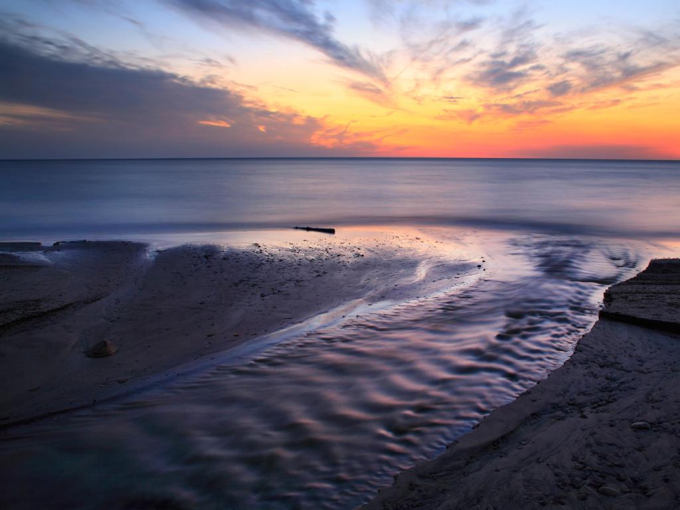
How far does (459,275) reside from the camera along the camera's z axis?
977 centimetres

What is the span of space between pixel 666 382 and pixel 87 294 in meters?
9.55

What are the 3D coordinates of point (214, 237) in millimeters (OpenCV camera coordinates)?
(-5204, -732, 16062)

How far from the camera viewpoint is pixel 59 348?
18.7ft

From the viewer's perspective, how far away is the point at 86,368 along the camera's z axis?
5234mm

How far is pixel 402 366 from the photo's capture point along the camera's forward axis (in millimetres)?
5148

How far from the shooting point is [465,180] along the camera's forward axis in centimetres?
6078

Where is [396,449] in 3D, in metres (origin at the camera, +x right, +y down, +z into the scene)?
(0.52, 1.78, 3.53)

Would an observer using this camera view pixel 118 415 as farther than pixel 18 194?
No

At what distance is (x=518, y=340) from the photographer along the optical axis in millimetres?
5844

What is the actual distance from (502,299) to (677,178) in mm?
84177

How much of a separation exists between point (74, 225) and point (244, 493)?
871 inches

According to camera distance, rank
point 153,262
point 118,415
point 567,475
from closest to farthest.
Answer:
point 567,475 → point 118,415 → point 153,262

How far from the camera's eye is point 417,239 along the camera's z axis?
15539 mm

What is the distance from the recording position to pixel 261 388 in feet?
15.5

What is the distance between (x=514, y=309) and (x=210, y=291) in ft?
20.4

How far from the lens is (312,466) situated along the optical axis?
3.35 m

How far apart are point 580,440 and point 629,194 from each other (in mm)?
44182

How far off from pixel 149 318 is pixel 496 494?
242 inches

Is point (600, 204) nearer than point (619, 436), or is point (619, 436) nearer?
point (619, 436)

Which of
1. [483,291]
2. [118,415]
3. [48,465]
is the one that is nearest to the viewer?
[48,465]

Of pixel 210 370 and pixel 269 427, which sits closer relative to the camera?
pixel 269 427

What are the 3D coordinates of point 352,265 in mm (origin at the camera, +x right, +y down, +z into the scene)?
(343, 287, 10773)
